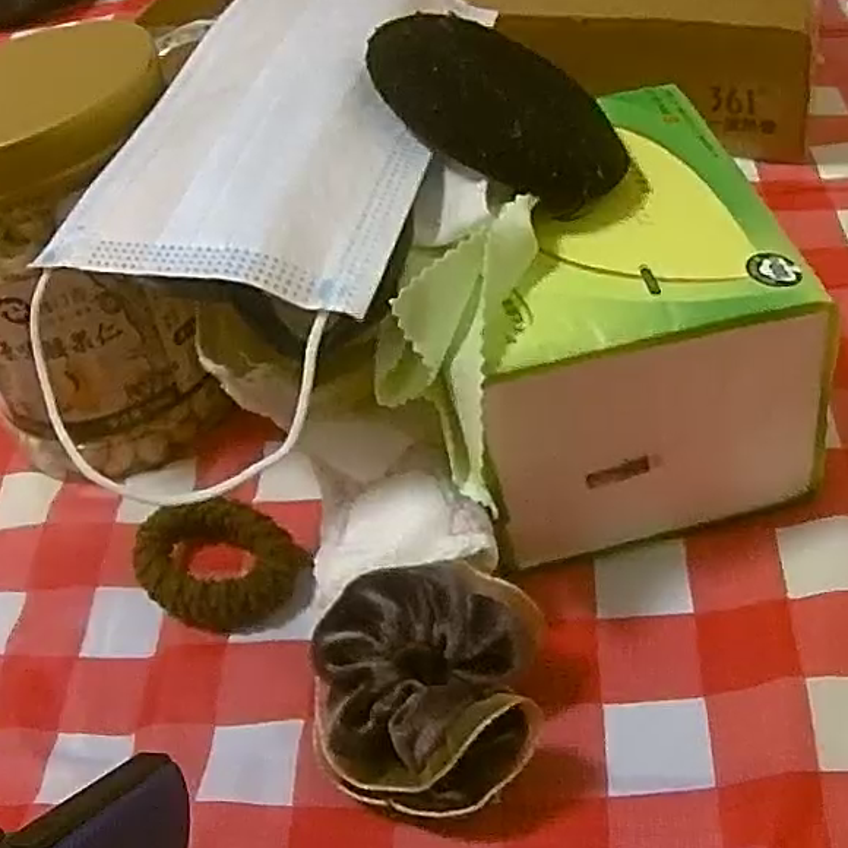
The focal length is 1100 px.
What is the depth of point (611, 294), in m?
0.268
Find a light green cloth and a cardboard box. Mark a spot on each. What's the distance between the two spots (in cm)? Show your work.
Light green cloth: at (451, 313), depth ≈ 26.5 cm
Cardboard box: at (661, 373), depth ≈ 27.1 cm
Offset in the image plane ≈ 5.4 cm
Depth offset = 27.1 - 26.5 = 0.6 cm
Total distance = √(offset in the image plane² + depth offset²) = √(5.4² + 0.6²) = 5.4 cm
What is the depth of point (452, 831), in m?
0.267
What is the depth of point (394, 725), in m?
0.252
